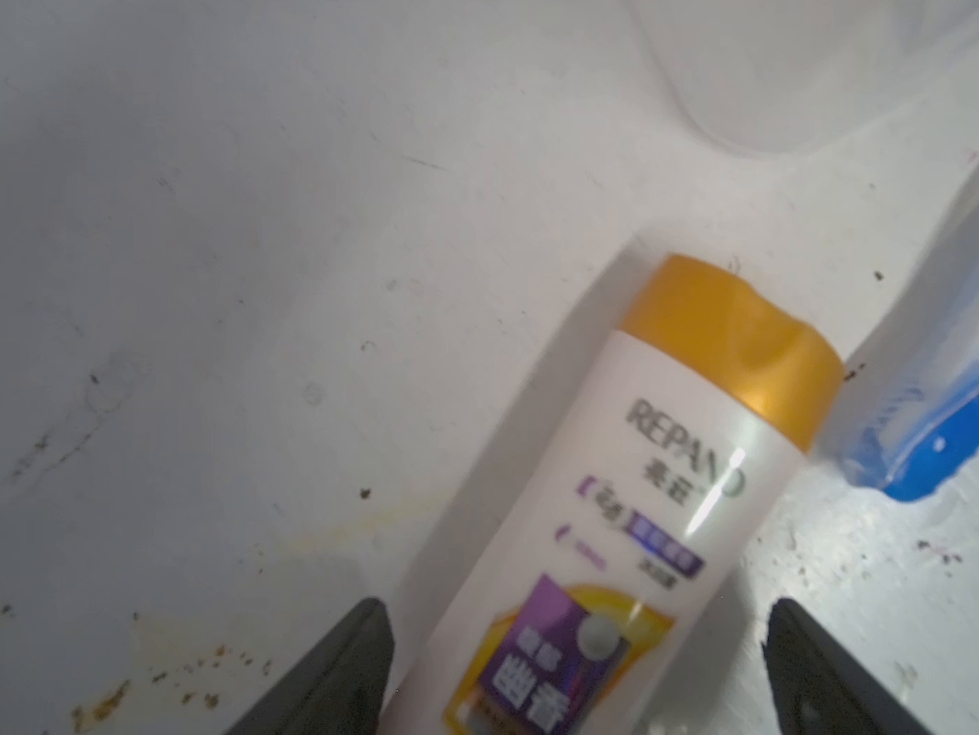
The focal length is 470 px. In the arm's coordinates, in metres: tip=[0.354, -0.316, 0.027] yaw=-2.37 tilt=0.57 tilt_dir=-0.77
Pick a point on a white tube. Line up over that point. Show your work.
White tube: at (644, 490)
Where the gripper would land: (559, 611)
Offset right in the image ≈ 0.014 m
Offset up in the image ≈ 0.026 m
Image right, in the arm's axes = (cos(yaw), sin(yaw)) = (cos(-2.37), sin(-2.37)) = (-0.717, -0.697)
Image up, in the arm's axes = (-sin(yaw), cos(yaw)) = (0.697, -0.717)
Move = offset right · image right + offset up · image up = 0.014 · (-0.717, -0.697) + 0.026 · (0.697, -0.717) = (0.008, -0.028) m
Goal = tip + move = (0.354, -0.316) + (0.008, -0.028) = (0.362, -0.344) m
Length of the move = √(0.008² + (-0.028)²) = 0.029 m
Lined up already (within 0.02 m)? 0.029 ≥ 0.02, so no
